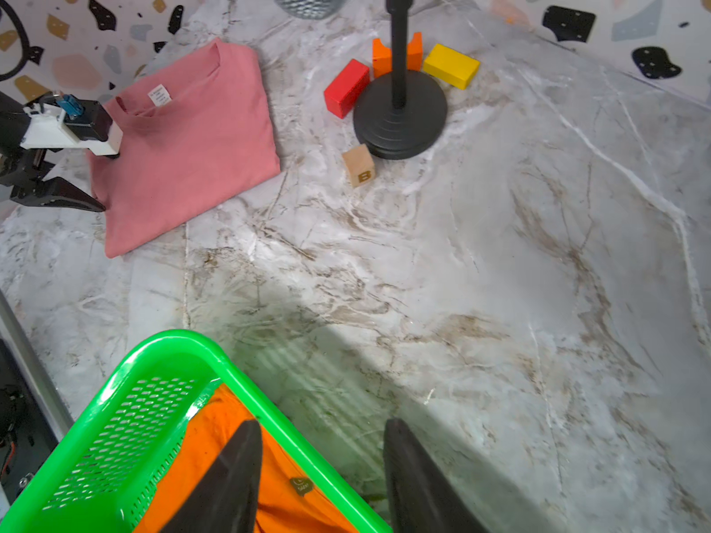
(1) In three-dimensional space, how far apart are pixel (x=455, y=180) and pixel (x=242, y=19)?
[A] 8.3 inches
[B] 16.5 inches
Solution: B
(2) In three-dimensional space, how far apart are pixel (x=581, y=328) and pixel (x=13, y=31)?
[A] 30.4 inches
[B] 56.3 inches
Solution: A
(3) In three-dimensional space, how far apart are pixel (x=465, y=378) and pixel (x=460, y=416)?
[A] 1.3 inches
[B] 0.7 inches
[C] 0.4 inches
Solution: A
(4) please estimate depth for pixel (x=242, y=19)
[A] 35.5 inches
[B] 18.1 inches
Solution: B
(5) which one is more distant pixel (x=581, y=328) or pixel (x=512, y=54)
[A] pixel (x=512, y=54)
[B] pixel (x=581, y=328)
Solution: A
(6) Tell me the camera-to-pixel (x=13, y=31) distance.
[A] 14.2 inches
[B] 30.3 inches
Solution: A
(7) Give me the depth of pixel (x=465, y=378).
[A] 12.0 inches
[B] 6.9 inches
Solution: A
